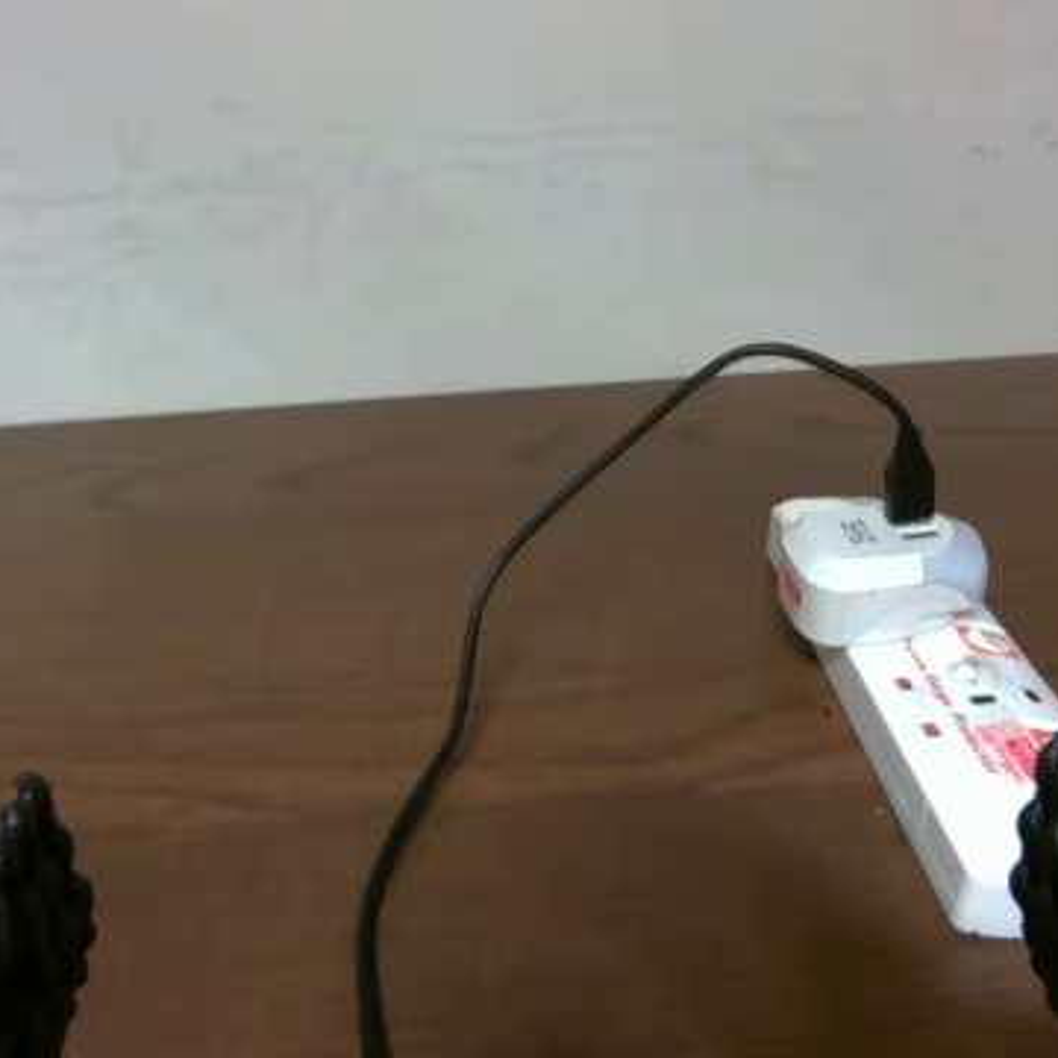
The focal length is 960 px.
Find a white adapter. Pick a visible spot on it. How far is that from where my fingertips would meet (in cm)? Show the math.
Where the fingertips would meet: pixel (524, 874), depth: about 9.5 cm
White adapter: pixel (956, 709), depth: about 30.1 cm
Ahead = object depth - fingertip depth = 30.1 - 9.5 = 20.6 cm
Right of the fingertips: about 13.7 cm
Down from the fingertips: about 2.4 cm
Distance = sqrt(ahead^2 + right^2 + down^2) = sqrt(20.6^2 + 13.7^2 + 2.4^2) = 24.9 cm
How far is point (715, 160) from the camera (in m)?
0.553
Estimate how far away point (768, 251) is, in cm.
58.0
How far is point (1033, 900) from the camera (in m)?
0.088
